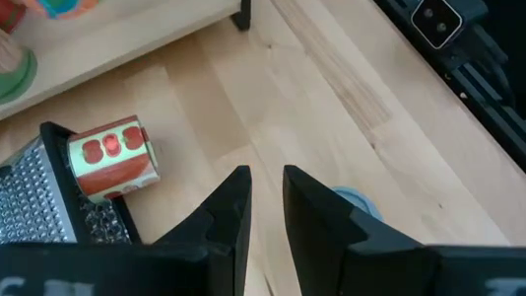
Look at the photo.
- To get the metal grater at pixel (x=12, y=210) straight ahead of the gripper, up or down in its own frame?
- down
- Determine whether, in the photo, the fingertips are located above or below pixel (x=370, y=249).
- above
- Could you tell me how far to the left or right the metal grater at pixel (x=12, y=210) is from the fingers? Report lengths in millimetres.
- left: 181mm
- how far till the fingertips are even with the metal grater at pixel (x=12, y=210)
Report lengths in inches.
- 4.2in
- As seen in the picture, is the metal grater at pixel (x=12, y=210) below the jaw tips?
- yes
